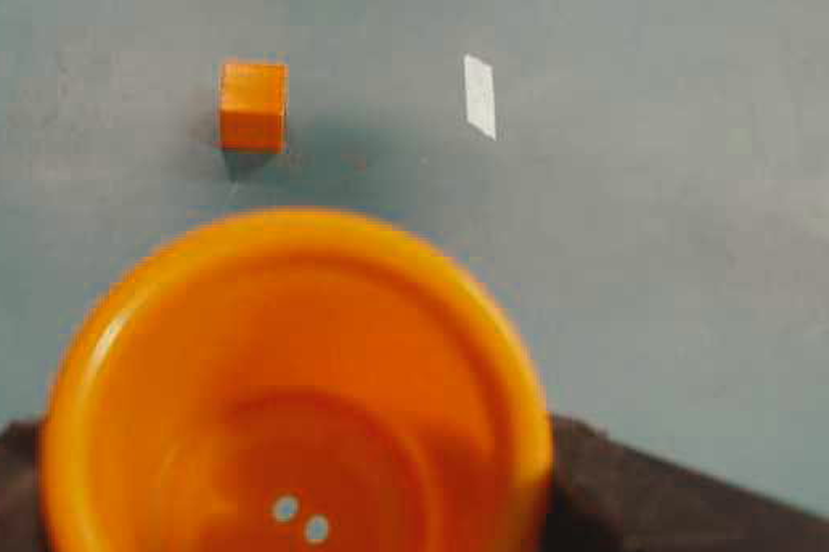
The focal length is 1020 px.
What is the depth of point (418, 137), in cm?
42.8
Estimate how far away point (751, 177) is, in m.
0.426
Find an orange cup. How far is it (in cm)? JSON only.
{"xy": [296, 458], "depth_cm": 15.5}
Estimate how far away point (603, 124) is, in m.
0.433
